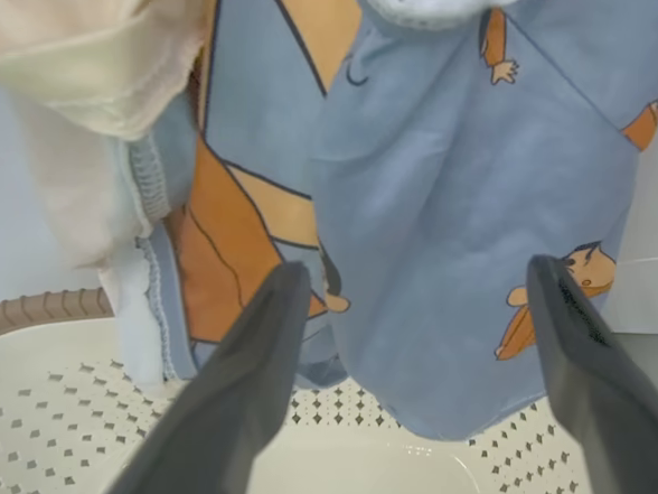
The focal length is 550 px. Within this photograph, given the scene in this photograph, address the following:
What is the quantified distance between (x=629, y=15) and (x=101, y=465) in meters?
0.330

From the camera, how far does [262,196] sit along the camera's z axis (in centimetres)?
14.2

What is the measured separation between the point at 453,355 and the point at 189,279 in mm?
85

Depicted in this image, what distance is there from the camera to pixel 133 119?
0.114 meters

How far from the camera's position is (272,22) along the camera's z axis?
0.371 ft

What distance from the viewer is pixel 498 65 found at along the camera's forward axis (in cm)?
12.0

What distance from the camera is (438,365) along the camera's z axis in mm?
180

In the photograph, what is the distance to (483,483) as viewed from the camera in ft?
1.003

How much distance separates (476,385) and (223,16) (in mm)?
136

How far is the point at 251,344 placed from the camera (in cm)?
8.5

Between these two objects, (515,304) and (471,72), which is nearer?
(471,72)

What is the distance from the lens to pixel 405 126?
0.113 m

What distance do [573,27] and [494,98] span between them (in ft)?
0.080

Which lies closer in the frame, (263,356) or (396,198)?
(263,356)

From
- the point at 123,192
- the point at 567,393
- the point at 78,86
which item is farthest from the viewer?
the point at 123,192

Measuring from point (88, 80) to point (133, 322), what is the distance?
10.6cm

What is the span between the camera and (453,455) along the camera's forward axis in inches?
12.70

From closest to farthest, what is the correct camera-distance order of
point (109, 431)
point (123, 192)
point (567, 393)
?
point (567, 393), point (123, 192), point (109, 431)

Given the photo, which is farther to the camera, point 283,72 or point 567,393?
point 283,72

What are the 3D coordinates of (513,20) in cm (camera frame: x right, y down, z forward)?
(4.1, -5.1, 11.3)

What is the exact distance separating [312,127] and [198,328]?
9.1cm

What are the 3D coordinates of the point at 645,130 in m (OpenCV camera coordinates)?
(0.083, -0.030, 0.129)

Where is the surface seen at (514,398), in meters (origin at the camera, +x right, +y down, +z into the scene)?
(0.063, 0.052, 0.185)
